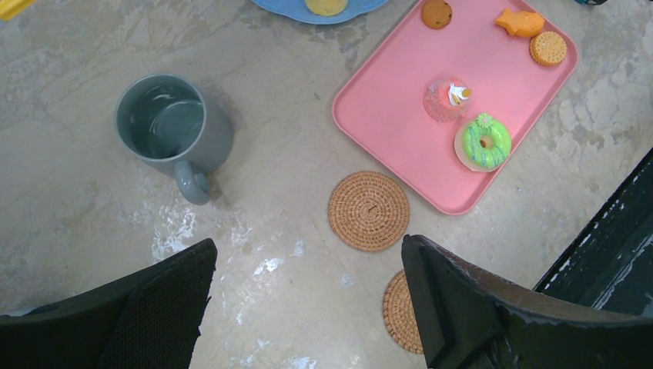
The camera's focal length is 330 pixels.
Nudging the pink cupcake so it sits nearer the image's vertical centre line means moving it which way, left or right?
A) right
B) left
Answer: B
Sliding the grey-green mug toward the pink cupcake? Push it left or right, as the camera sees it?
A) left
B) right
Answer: B
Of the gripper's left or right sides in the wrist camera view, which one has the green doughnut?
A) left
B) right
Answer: B
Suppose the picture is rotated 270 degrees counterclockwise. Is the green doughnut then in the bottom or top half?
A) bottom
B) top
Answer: A
